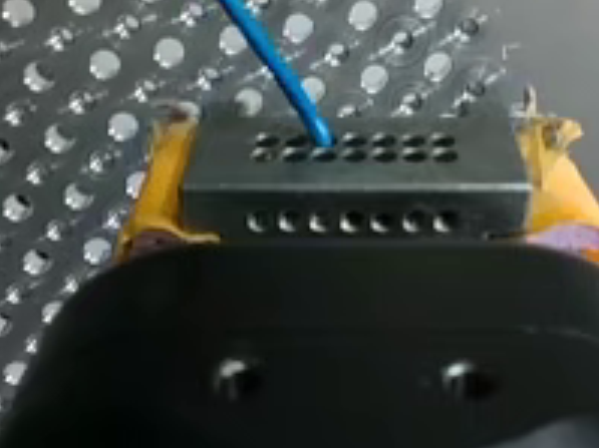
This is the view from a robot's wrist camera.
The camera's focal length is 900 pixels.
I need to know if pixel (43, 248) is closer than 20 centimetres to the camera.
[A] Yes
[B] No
[B]
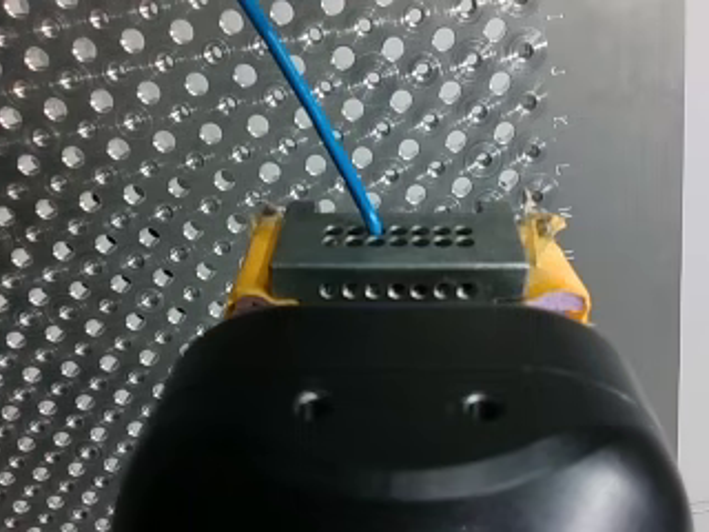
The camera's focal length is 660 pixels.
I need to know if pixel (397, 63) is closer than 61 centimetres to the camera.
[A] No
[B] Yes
[B]
